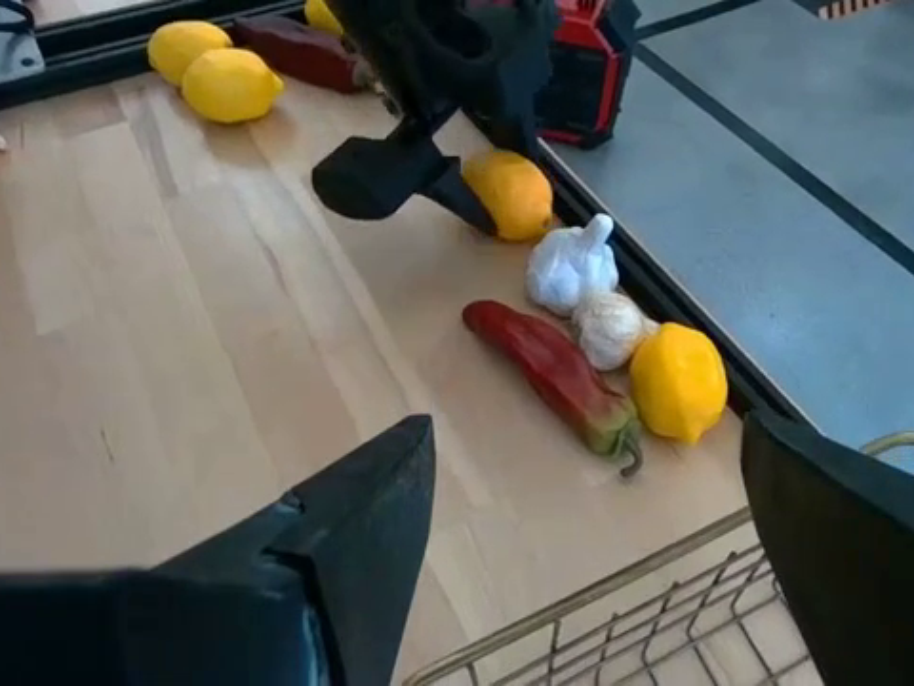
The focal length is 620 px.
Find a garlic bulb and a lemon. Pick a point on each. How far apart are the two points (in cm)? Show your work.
Garlic bulb: pixel (614, 324), depth ≈ 36.0 cm
Lemon: pixel (229, 82), depth ≈ 47.0 cm
Gap across the image ≈ 33.4 cm
Depth gap = 47.0 - 36.0 = 11.0 cm
Straight-line distance = sqrt(gap across the image^2 + depth gap^2) = sqrt(33.4^2 + 11.0^2) = 35.2 cm
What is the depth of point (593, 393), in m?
0.343
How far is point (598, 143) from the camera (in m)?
1.802
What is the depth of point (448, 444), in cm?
35.2
